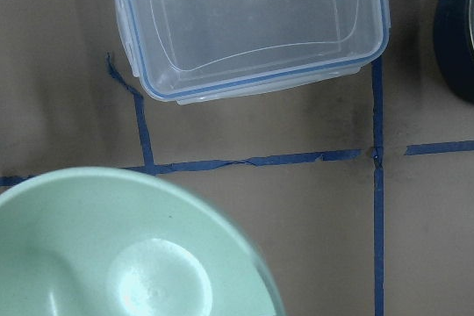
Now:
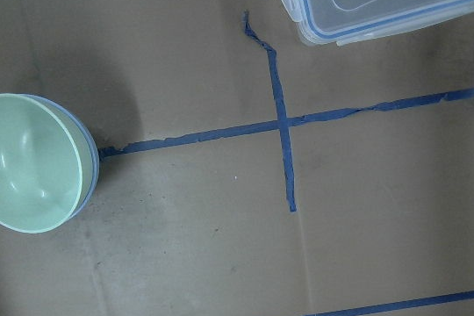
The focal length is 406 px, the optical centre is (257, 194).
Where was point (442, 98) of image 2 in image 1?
[318, 158]
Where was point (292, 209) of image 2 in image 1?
hidden
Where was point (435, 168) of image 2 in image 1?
[309, 228]
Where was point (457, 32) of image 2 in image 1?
[336, 89]
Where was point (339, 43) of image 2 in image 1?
[180, 102]
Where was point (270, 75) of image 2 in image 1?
[137, 119]
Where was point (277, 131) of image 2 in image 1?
hidden
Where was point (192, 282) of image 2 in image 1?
out of view
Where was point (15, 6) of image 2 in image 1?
out of view
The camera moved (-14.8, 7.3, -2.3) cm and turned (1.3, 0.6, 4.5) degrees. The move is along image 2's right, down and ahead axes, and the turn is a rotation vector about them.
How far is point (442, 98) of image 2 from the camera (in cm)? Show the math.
Match in image 1: (318, 158)
Lens distortion: small
Without the rotation = (318, 158) rotated by (-1.3, -0.6, -4.5) degrees = (311, 163)
Disparity in x = 311 - 442 = -131 px
Pixels from centre = 311 - 257 = 54 px
Depth = (focal length · move right - pixels from centre · move ahead) / disparity = (406 · (-14.8) - 54 · (-2.3)) / (-131) = (-6008.8 - (-124.2)) / (-131) = -5884.6 / (-131) = 44.9 cm
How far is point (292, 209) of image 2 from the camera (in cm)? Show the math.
Match in image 1: hidden, so can't triangulate
Depth ≈ 47.1 cm
